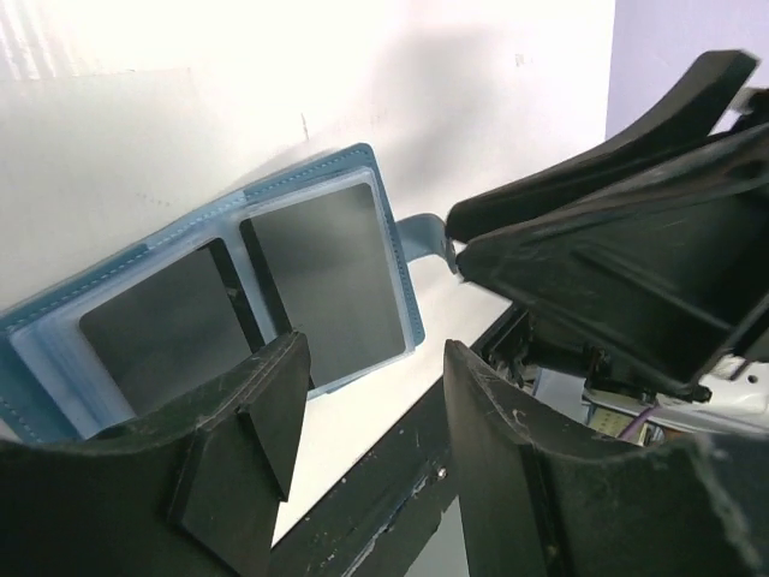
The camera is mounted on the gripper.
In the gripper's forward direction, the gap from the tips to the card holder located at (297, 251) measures 5 centimeters.
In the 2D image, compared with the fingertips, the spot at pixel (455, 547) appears lower.
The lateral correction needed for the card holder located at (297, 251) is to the left.
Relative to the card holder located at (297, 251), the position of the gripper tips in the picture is lower.
